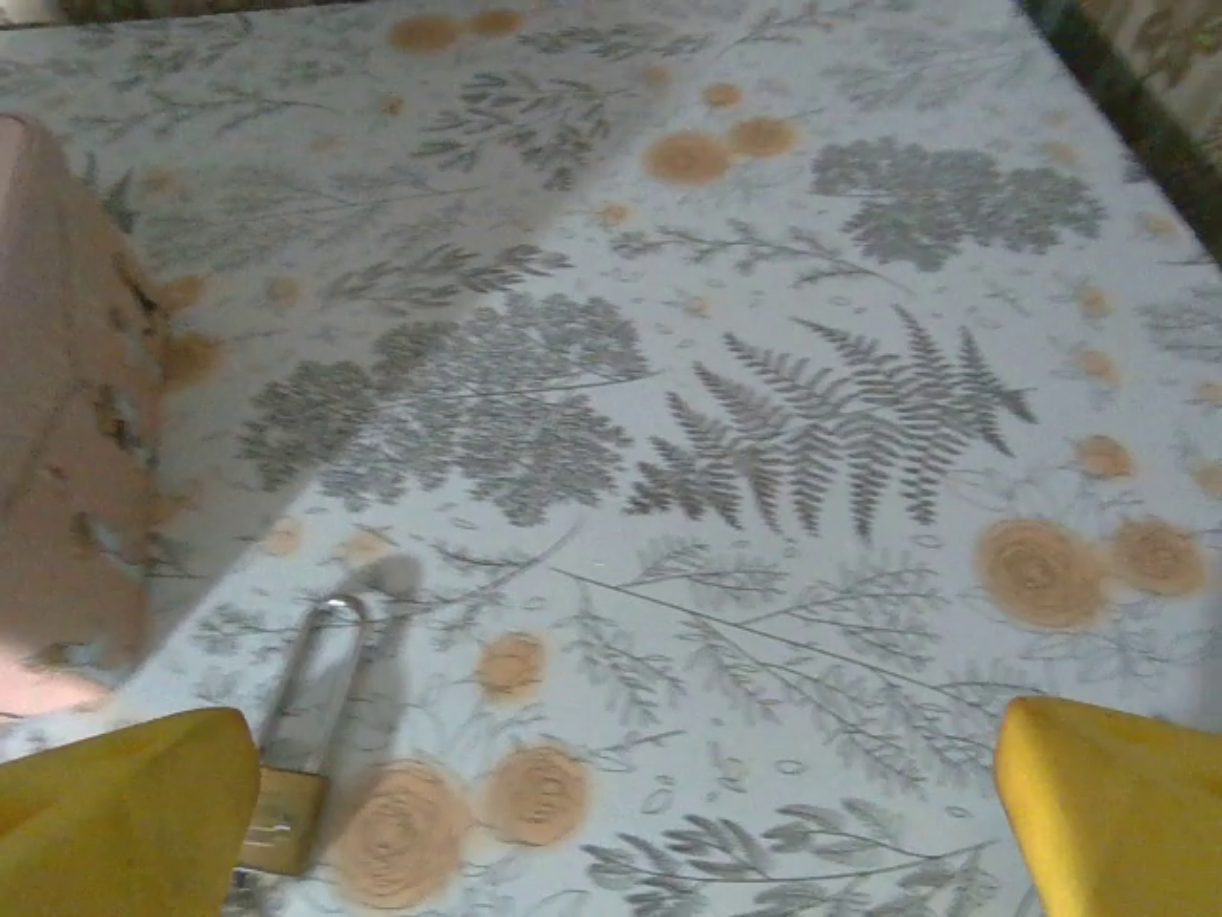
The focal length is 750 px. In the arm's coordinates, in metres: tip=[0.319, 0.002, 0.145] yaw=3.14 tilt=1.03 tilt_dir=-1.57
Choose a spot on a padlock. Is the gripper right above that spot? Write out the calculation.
Padlock: pixel (281, 831)
Spot straight below the gripper: (628, 859)
Offset right in the image ~ -0.093 m
Offset up in the image ~ 0.007 m
Image right, in the arm's axes = (cos(yaw), sin(yaw)) = (cos(3.14), sin(3.14)) = (-1.000, 0.002)
Image up, in the arm's axes = (-sin(yaw), cos(yaw)) = (-0.002, -1.000)
Move = offset right * image right + offset up * image up = -0.093 * (-1.000, 0.002) + 0.007 * (-0.002, -1.000) = (0.093, -0.007) m
Target = tip + move = (0.319, 0.002) + (0.093, -0.007) = (0.412, -0.005) m
Distance to move = sqrt(0.093**2 + (-0.007)**2) = 0.093 m
Lined up (within 0.02 m)? 0.093 >= 0.02, so no
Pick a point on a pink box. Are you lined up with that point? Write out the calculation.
Pink box: pixel (83, 329)
Spot straight below the gripper: (628, 859)
Offset right in the image ~ -0.174 m
Offset up in the image ~ 0.151 m
Image right, in the arm's axes = (cos(yaw), sin(yaw)) = (cos(3.14), sin(3.14)) = (-1.000, 0.002)
Image up, in the arm's axes = (-sin(yaw), cos(yaw)) = (-0.002, -1.000)
Move = offset right * image right + offset up * image up = -0.174 * (-1.000, 0.002) + 0.151 * (-0.002, -1.000) = (0.174, -0.151) m
Target = tip + move = (0.319, 0.002) + (0.174, -0.151) = (0.493, -0.149) m
Distance to move = sqrt(0.174**2 + (-0.151)**2) = 0.230 m
Lined up (within 0.02 m)? 0.230 >= 0.02, so no
